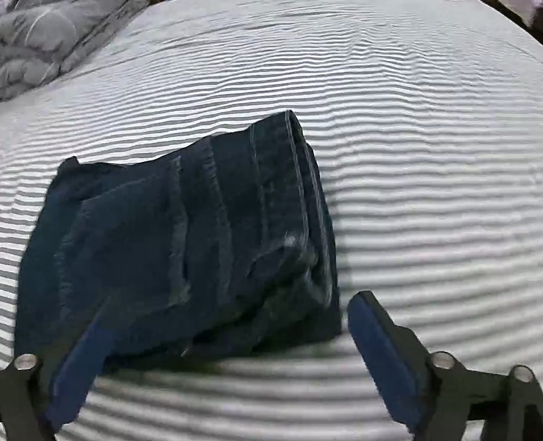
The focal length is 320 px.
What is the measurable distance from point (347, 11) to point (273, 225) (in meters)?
0.69

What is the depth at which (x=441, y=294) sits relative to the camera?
235mm

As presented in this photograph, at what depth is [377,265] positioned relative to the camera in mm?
262

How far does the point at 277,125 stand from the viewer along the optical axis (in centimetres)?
29.2

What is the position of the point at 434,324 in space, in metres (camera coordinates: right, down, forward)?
(0.131, 0.082, 0.222)

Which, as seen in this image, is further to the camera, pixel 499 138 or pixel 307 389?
pixel 499 138

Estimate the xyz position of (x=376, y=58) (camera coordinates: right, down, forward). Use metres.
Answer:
(0.189, -0.273, 0.482)

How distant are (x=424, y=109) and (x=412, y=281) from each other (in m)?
0.26

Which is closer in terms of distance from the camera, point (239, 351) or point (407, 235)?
point (239, 351)

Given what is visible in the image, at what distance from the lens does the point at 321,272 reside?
9.16 inches

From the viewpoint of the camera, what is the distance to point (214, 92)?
0.47 meters

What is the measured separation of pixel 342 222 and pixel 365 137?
0.13 metres

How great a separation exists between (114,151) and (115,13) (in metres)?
0.92

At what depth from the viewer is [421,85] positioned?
16.51 inches

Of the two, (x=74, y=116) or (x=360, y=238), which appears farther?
(x=74, y=116)

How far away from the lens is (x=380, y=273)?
0.26m

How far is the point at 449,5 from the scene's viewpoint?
26.81 inches

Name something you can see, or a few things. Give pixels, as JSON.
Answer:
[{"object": "jeans", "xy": [183, 239]}]
